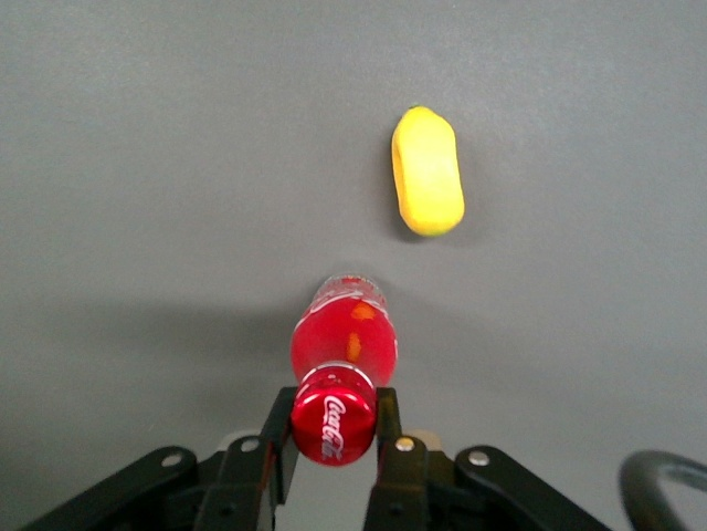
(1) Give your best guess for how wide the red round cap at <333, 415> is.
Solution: 2.6 cm.
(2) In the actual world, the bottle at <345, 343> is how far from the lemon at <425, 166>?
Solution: 13.7 cm.
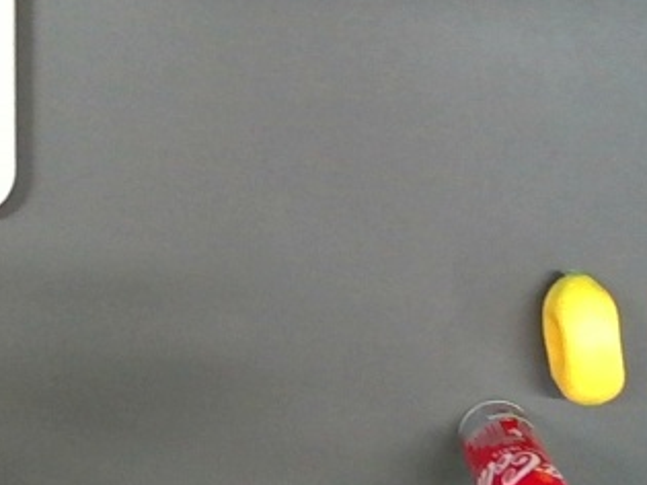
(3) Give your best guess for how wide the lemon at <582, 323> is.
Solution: 4.6 cm.
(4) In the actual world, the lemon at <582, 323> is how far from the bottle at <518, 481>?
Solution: 10.9 cm.
